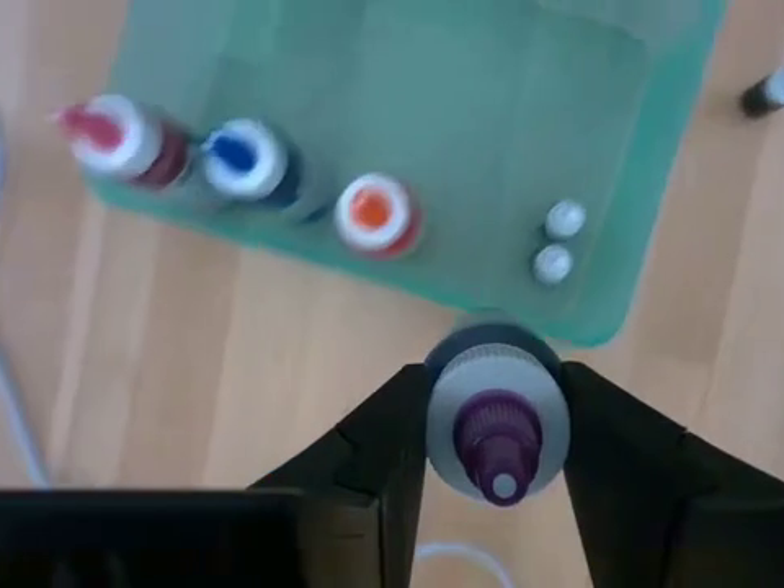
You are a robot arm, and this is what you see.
> How wide do my fingers need to spread to hold the red-tipped bottle located at (x=131, y=146)? I need it in inches. Digits only.
1.2
> Who is nearer to the camera, the red-tipped bottle located at (x=131, y=146) or the purple cap located at (x=497, y=440)?
purple cap
> Could you tell me how far apart the red-tipped bottle located at (x=131, y=146) and the purple cap located at (x=497, y=440) really are? I need it in inches. Digits only.
7.7
